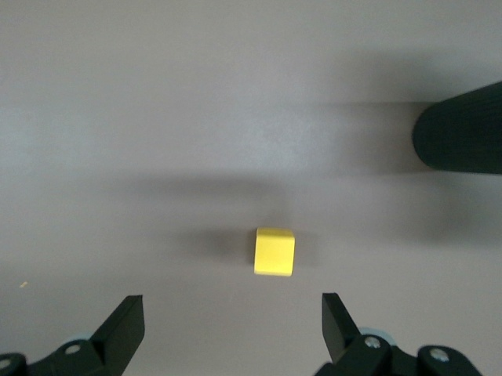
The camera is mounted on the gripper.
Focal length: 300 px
Say how far the tool tip is from the yellow block. Tell me briefly.
roughly 23.3 cm
